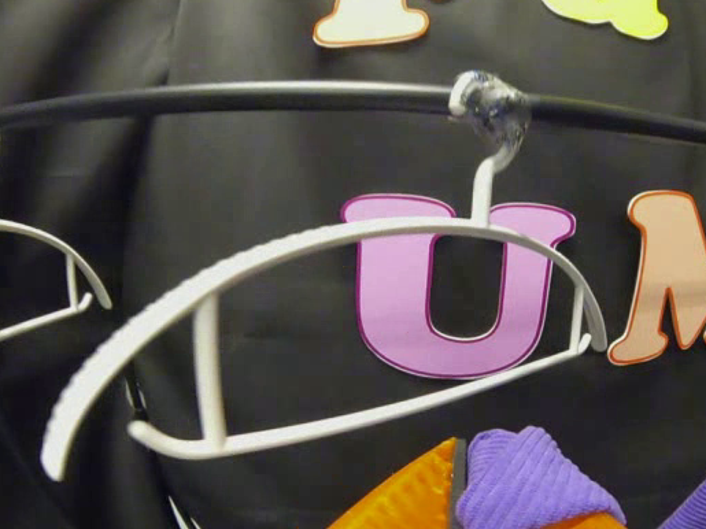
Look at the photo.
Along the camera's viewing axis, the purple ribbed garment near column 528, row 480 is 100 millimeters out.
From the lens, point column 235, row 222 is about 572 millimeters away.
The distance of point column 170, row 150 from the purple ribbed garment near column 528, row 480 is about 602 millimeters.
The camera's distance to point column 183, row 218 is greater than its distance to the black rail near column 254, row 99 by 368 millimeters.
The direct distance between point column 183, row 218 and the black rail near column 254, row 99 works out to 412 millimeters.
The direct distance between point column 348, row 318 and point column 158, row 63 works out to 484 millimeters.
